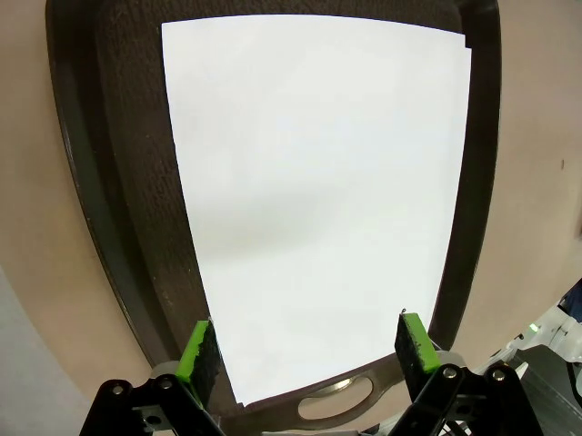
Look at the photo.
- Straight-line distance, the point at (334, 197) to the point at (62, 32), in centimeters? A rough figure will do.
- About 19 centimeters apart.
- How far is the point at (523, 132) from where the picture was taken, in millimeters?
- I'd estimate 280 millimeters.
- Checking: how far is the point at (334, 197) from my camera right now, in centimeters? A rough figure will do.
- Its depth is about 22 centimeters.
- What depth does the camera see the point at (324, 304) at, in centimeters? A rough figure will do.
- 26 centimeters, roughly.
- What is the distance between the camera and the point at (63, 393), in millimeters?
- Roughly 204 millimeters.
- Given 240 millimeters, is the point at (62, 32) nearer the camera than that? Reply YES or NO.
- YES
